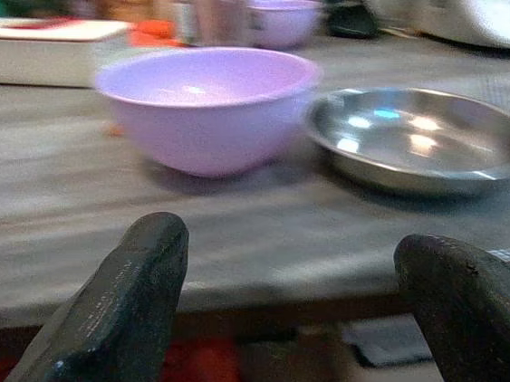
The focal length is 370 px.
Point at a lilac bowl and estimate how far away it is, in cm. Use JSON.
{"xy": [211, 112], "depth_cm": 18.7}
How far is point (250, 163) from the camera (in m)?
0.228
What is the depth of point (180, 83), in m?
0.286
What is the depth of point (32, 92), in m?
0.415
